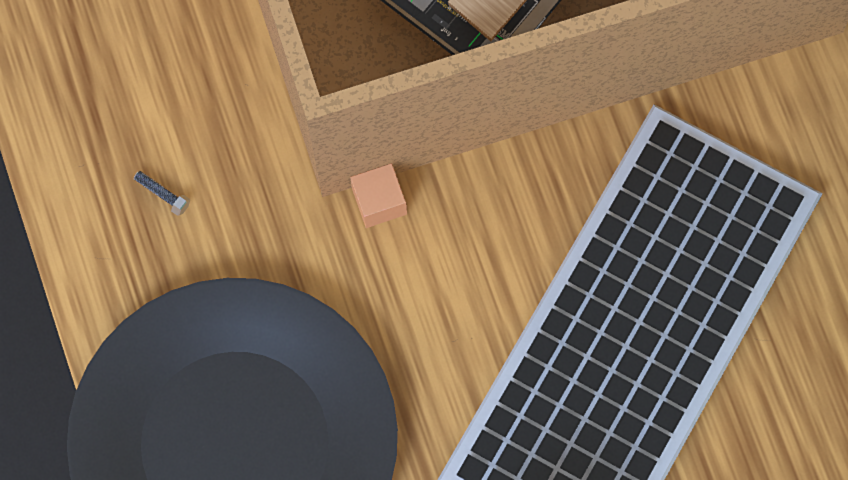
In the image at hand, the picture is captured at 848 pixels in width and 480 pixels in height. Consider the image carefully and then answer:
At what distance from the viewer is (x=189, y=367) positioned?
5.725 feet

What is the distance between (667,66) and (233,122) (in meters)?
0.30

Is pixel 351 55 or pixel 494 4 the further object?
pixel 351 55

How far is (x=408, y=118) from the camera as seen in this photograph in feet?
5.50

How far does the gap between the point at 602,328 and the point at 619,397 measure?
0.05 meters

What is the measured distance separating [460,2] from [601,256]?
0.20 meters

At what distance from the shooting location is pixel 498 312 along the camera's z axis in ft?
5.76

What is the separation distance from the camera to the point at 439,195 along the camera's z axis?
177.8cm

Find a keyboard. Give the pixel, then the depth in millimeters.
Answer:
(639, 314), 1736 millimeters

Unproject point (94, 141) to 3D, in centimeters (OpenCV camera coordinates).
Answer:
(-22.8, -6.8, 179.3)

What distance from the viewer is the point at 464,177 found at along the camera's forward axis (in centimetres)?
178.1

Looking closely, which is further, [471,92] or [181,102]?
[181,102]

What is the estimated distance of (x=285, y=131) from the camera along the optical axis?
5.880ft

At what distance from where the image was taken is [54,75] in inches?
71.10

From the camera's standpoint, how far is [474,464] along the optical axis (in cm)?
171.1

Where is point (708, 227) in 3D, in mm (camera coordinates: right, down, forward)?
(192, -8, 1751)

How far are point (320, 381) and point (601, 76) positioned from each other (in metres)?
0.28
